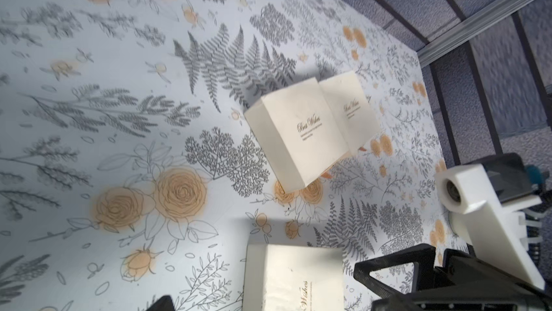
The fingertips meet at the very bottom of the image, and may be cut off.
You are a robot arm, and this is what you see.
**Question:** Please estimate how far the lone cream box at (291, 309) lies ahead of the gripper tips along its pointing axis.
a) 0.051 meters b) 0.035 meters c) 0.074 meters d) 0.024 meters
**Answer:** a

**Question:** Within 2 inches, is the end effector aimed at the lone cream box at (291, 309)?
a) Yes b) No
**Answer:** b

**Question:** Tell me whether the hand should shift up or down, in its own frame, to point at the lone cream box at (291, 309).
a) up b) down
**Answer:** b

